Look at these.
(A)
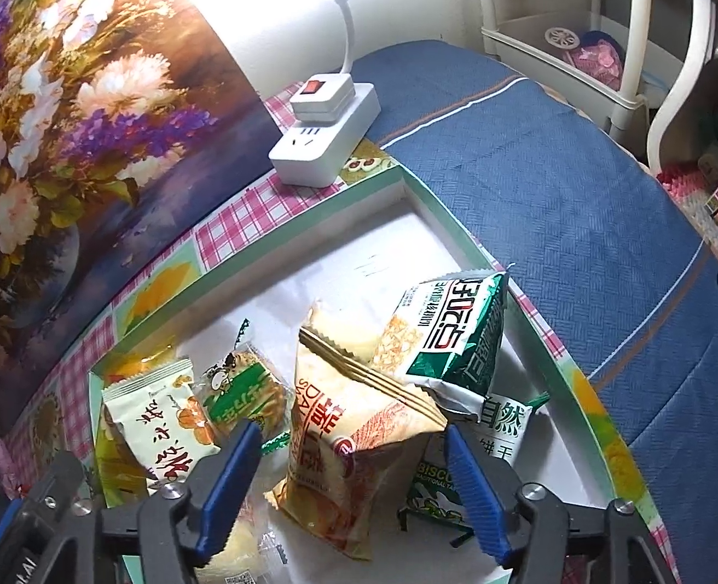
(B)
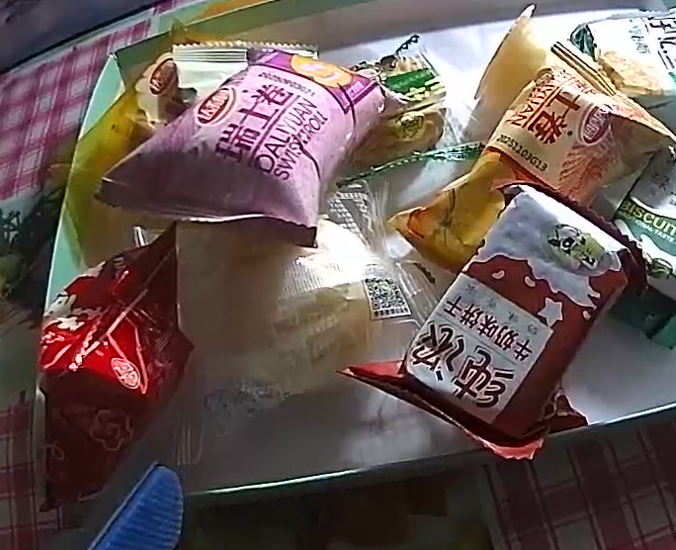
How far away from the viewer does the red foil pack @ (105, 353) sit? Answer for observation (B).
15.2 centimetres

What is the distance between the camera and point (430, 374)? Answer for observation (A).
12.0 centimetres

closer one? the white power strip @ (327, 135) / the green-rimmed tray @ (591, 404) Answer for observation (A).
the green-rimmed tray

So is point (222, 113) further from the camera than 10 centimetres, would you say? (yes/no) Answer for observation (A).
yes

